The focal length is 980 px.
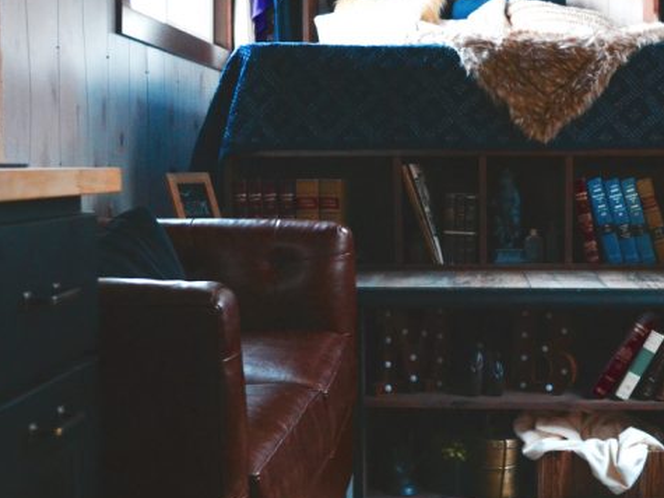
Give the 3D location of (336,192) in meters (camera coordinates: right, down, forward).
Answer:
(0.02, -0.19, 3.33)

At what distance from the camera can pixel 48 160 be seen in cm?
254

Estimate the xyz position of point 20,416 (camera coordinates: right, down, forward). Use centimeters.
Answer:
(-31, 17, 104)

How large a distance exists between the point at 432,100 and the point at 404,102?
9 cm

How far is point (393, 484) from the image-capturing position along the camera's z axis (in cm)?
280

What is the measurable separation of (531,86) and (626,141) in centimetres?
35

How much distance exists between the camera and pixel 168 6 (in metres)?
3.99

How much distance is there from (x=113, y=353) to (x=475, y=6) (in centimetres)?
386

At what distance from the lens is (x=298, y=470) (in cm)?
169

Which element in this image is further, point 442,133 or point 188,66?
point 188,66

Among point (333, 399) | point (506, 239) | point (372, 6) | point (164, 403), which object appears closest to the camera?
point (164, 403)

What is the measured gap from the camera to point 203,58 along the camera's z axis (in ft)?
13.4

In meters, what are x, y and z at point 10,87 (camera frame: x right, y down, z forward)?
(-0.72, -0.37, 2.31)

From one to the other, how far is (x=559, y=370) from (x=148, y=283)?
1686 mm

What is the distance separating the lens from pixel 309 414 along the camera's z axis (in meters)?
1.84

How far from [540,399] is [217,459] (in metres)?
1.54

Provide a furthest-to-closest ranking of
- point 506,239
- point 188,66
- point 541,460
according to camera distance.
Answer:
point 188,66 > point 506,239 > point 541,460

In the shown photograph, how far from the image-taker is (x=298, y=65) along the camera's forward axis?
3152 millimetres

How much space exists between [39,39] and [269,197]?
1036 mm

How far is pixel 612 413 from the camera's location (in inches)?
111

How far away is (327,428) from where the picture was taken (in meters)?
2.02

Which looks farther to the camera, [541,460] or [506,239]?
[506,239]

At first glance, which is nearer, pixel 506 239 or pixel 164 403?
pixel 164 403
